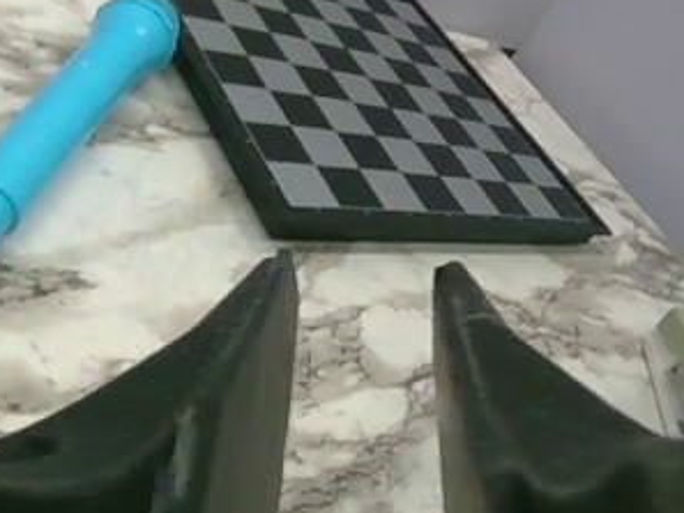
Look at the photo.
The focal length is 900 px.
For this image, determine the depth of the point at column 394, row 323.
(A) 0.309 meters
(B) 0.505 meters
(B)
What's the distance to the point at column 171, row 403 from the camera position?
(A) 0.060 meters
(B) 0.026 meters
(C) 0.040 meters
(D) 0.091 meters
(D)
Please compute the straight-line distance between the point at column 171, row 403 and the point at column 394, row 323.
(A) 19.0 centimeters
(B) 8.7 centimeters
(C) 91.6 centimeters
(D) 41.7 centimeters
(D)
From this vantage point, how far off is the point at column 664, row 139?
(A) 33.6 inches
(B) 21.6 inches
(A)
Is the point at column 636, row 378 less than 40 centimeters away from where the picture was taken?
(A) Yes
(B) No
(B)
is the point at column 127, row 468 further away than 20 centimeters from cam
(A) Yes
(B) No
(B)
